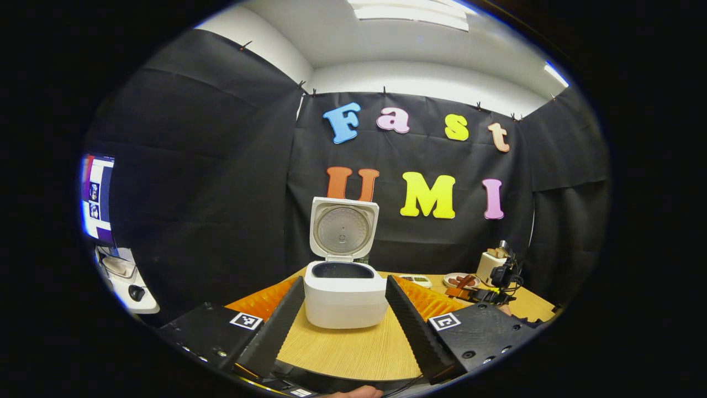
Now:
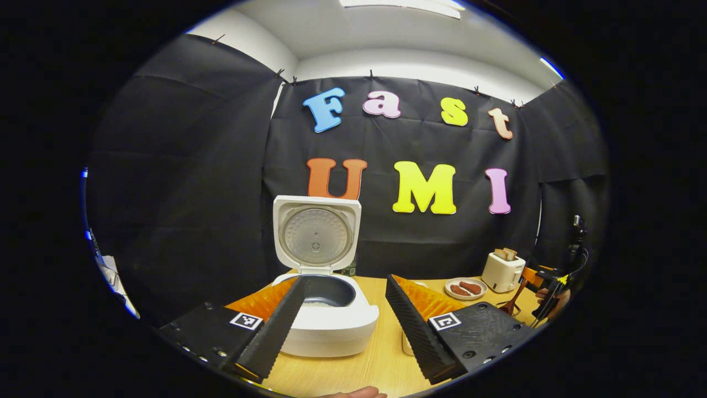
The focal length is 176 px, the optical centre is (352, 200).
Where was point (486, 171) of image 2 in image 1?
[483, 181]
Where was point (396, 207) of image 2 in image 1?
[403, 211]
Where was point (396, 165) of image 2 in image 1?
[404, 175]
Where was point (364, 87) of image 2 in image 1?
[378, 103]
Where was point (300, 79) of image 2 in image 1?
[320, 91]
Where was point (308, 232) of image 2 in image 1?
[337, 227]
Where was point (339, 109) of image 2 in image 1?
[355, 123]
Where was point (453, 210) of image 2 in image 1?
[452, 215]
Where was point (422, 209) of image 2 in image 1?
[425, 213]
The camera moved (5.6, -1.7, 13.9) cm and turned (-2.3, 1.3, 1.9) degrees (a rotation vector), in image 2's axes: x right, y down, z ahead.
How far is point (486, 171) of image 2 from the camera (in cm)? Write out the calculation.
Same point in image 1: (483, 181)
Lens distortion: too large to triangulate
Depth by eye ~ 74.8 cm
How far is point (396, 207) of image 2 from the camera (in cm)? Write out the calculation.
Same point in image 1: (403, 211)
Lens distortion: small
Corrected for the turn = (403, 211) rotated by (2.3, -1.3, -1.9) degrees = (399, 202)
Parallax in y = 202 - 207 = -5 px, too small to triangulate
Depth by eye ~ 83.5 cm
